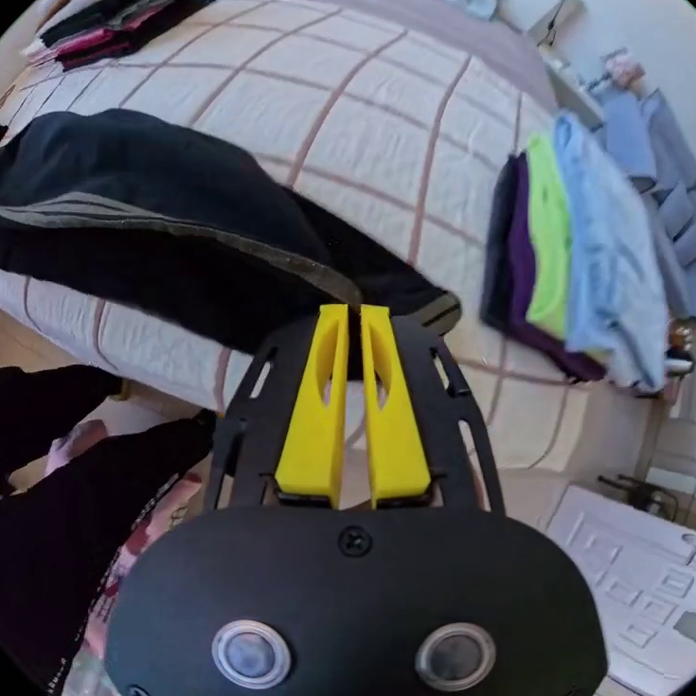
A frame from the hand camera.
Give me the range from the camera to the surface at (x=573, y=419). I'd say 0.386 meters.
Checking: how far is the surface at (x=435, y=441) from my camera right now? 0.069 meters or so.
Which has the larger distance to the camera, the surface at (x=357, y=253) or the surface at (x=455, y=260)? The surface at (x=455, y=260) is deeper.
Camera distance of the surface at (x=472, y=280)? The depth is 0.344 meters.
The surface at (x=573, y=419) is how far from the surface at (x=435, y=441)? I get 0.528 meters.
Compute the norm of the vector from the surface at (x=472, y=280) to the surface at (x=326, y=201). Roughly 0.228 meters in a straight line.
